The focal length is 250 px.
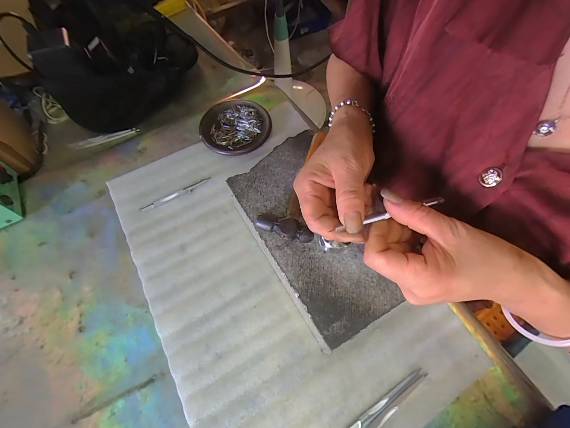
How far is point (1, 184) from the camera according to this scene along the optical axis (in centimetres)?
34.0

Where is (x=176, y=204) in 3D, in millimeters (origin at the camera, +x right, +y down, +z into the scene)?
(-160, -14, 364)

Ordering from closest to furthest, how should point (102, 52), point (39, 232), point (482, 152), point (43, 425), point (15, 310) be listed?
1. point (482, 152)
2. point (43, 425)
3. point (15, 310)
4. point (39, 232)
5. point (102, 52)

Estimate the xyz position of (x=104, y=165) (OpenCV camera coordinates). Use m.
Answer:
(-0.287, -0.076, 0.393)

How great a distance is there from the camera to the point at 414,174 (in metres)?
0.246

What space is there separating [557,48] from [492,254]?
0.128 m

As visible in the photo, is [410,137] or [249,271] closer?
[410,137]

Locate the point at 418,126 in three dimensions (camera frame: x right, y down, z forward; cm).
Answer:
(12.2, -8.0, 22.6)

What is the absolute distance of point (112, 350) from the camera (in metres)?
0.292

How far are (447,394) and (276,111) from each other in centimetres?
45.4

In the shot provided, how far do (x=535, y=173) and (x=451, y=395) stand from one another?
247 millimetres

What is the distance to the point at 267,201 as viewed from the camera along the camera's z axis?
0.305 meters

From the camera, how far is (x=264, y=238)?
286mm

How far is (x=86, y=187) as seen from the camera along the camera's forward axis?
377mm

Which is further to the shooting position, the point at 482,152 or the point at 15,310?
the point at 15,310

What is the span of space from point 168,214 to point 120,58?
1.153 ft

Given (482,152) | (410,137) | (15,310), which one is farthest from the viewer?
(15,310)

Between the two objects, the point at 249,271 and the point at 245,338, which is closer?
the point at 245,338

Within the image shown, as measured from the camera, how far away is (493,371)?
0.924ft

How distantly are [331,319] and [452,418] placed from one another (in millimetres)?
173

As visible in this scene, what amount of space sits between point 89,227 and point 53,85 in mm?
214

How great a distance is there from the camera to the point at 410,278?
17.9 centimetres

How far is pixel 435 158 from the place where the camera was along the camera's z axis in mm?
233
